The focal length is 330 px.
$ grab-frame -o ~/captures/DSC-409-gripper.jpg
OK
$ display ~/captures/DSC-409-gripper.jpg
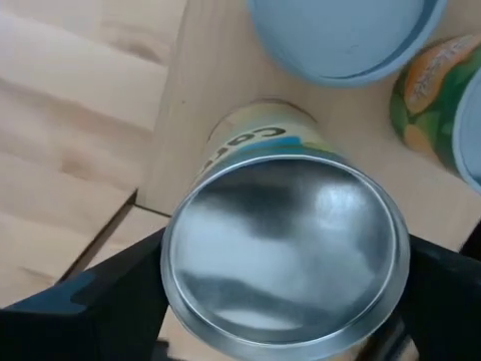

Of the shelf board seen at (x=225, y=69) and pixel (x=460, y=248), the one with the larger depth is pixel (x=460, y=248).
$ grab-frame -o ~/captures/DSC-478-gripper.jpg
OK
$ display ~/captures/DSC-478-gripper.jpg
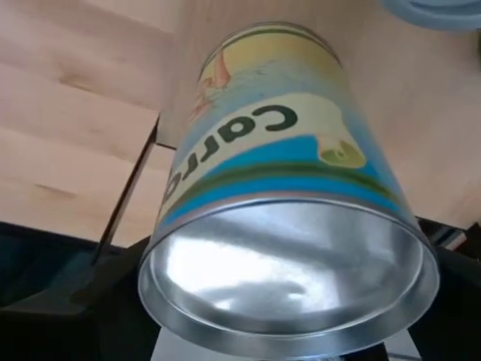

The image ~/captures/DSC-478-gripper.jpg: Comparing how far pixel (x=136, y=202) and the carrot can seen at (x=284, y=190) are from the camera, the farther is pixel (x=136, y=202).
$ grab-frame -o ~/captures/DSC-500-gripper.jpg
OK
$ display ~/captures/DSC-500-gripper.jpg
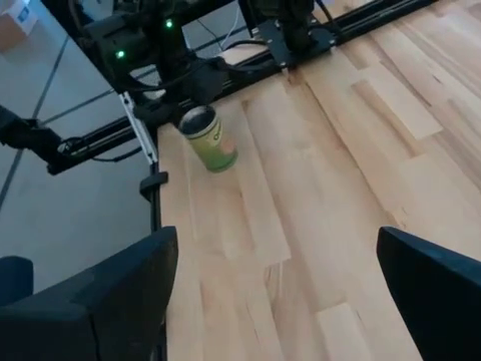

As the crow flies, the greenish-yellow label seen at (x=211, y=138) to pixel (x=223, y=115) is 164 millimeters.
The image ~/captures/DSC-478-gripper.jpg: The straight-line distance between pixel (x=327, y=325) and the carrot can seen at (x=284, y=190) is 53 millimeters.
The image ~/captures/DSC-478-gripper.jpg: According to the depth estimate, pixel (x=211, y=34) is 134 millimeters from the camera.
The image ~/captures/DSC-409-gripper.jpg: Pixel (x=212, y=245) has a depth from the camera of 87 millimeters.
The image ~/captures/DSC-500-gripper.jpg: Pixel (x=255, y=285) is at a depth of 436 millimeters.
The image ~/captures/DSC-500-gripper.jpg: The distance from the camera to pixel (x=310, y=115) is 587 millimeters.
